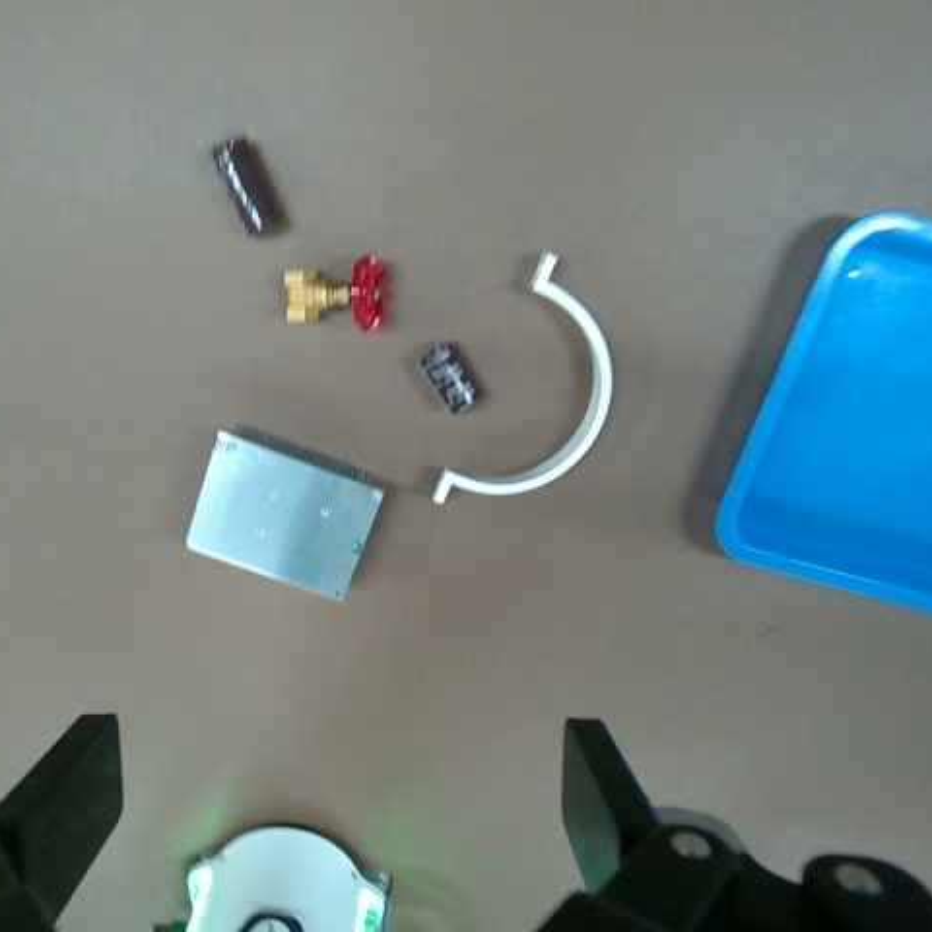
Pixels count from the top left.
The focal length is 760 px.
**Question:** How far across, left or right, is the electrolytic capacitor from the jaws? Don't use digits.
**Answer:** eighty-eight millimetres left

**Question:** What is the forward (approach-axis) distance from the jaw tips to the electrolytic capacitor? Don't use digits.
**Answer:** three hundred seventy millimetres

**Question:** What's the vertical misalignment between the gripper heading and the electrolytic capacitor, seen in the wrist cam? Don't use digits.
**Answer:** two hundred twenty-eight millimetres up

